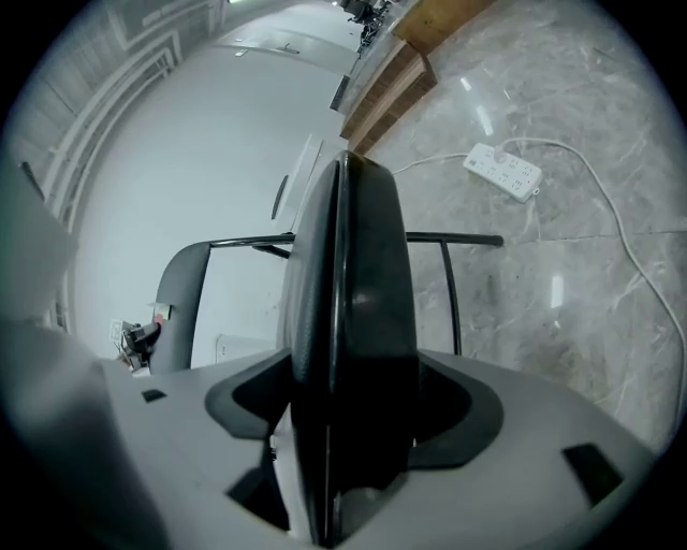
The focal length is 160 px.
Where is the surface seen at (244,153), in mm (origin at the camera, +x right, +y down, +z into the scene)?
(-825, -982, 1045)

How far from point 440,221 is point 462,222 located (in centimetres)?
8.3

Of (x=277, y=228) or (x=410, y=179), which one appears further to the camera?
(x=277, y=228)

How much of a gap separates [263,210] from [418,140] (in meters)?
1.112

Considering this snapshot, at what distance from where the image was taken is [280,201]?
2.753ft

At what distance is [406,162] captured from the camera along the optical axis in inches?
27.01

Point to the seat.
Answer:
(361,269)

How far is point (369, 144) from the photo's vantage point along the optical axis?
42.09 inches

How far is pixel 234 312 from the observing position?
1.043m

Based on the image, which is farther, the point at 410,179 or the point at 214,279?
the point at 214,279

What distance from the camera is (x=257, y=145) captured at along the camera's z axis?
1081 millimetres

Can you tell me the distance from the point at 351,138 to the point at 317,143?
1.191 metres

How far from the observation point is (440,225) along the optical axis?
1.573 ft

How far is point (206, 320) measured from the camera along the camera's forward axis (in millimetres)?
952

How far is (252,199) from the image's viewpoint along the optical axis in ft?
3.589

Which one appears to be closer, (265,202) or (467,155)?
(467,155)

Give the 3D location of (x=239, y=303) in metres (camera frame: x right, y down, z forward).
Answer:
(-0.760, 0.236, 1.061)

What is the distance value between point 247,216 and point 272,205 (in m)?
0.206
